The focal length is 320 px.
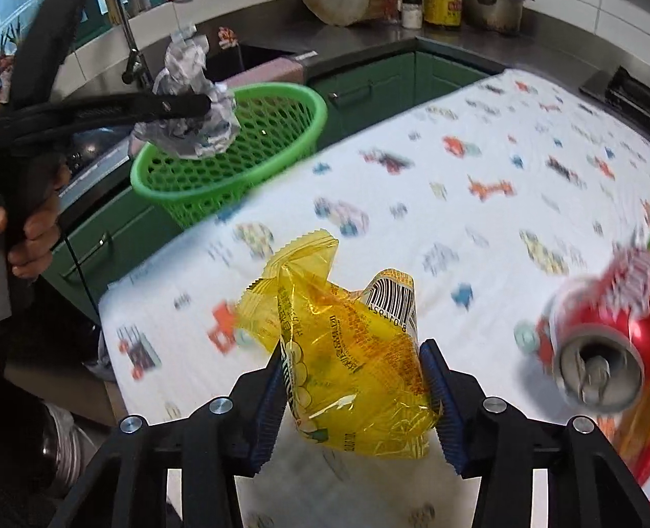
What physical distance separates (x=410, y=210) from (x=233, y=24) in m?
0.982

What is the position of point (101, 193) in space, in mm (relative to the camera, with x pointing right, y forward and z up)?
(-390, 434, 120)

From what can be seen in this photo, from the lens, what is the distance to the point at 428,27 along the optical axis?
730 mm

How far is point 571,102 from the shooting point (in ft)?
1.241

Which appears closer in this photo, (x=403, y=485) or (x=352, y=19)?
(x=403, y=485)

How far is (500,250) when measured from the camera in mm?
219

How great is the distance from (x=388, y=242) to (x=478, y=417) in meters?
0.180

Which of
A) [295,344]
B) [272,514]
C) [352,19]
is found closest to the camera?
[295,344]

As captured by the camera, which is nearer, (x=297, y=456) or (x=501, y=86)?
(x=297, y=456)

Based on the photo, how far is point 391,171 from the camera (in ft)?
0.948

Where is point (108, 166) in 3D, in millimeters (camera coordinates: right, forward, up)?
(-383, 436, 168)

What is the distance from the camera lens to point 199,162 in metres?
0.485

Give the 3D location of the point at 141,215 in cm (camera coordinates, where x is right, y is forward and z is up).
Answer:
(-34.8, 51.9, 9.2)

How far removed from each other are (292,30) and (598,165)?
941mm

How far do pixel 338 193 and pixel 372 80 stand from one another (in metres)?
0.574

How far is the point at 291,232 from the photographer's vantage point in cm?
25.8

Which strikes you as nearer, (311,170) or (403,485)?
(403,485)

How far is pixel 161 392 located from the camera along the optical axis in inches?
7.43

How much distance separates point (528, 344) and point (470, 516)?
0.118 meters

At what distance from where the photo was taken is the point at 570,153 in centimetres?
28.6

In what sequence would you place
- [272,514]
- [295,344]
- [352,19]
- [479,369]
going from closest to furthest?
[295,344], [272,514], [479,369], [352,19]

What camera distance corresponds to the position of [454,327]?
19.0 centimetres

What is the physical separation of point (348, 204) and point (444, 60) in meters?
0.670
